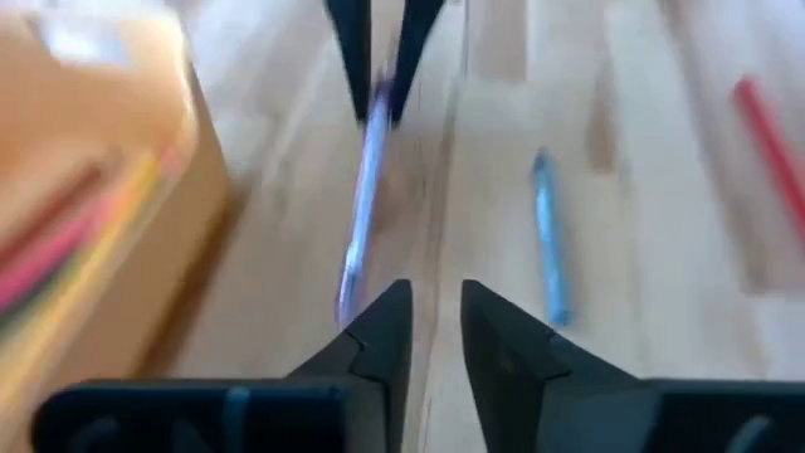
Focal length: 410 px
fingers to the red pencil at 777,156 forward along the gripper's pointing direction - 97 mm
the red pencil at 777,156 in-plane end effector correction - Right by 167 mm / up by 23 mm
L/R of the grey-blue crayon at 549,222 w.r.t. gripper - Right
